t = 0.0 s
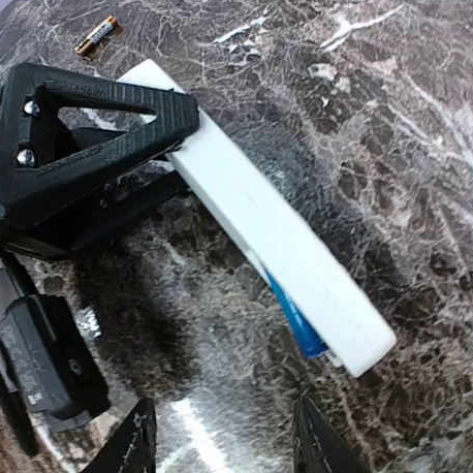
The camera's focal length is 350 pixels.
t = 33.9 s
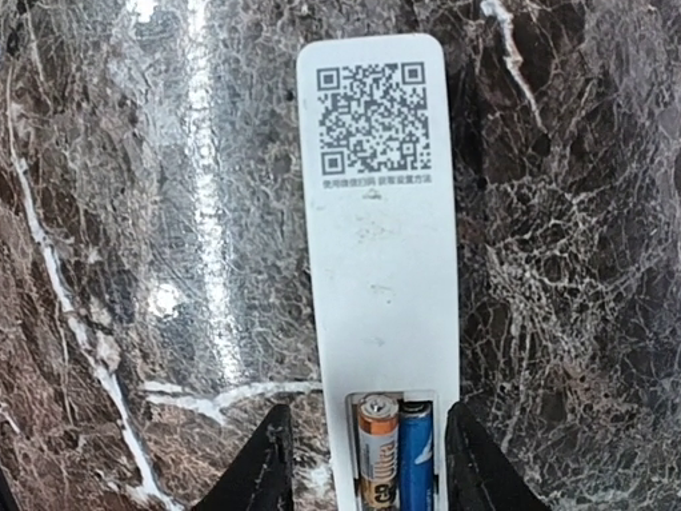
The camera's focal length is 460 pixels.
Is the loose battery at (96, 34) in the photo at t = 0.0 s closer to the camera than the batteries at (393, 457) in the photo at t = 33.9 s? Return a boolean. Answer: false
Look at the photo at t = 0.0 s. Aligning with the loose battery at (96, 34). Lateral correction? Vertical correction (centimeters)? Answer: 10.6 cm left, 13.0 cm up
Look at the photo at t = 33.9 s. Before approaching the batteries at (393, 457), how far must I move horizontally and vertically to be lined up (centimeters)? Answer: 0.7 cm right, 2.1 cm down
